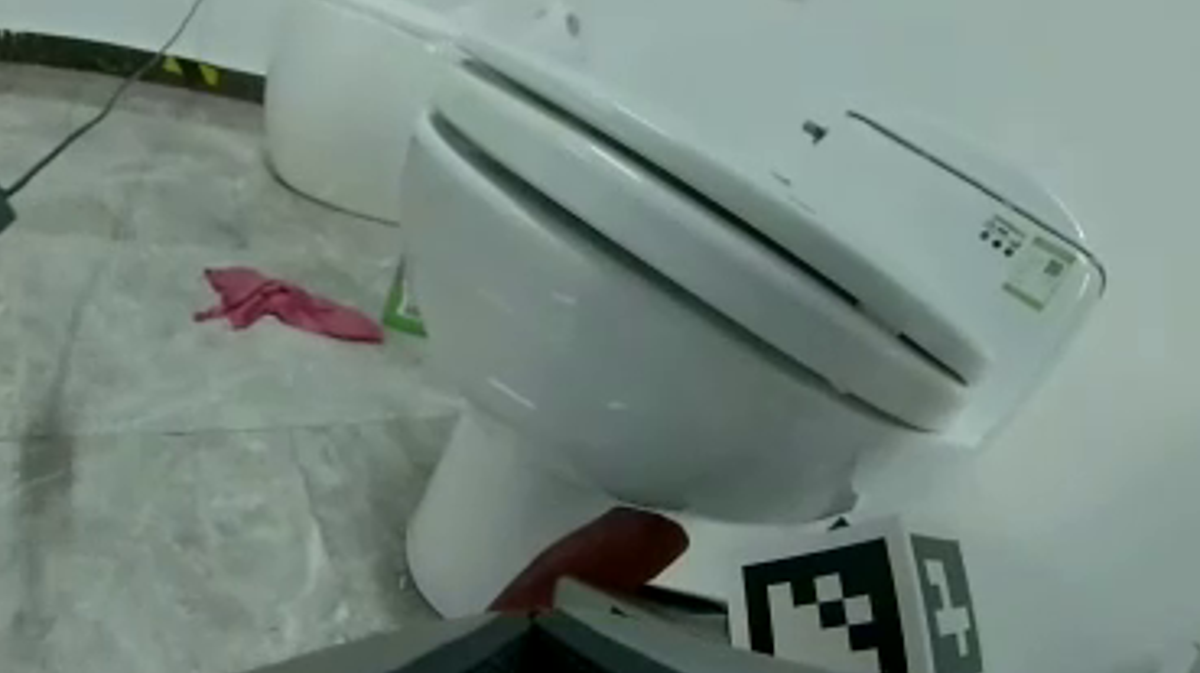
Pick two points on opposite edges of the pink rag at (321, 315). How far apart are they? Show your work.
Actual size ≈ 25.3 cm
Edges: (218, 293), (383, 329)
Size in pixels = √((383 - 218)² + (329 - 293)²) = 169 px
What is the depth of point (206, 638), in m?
0.323
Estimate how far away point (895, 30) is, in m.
0.703
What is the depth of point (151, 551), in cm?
34.9
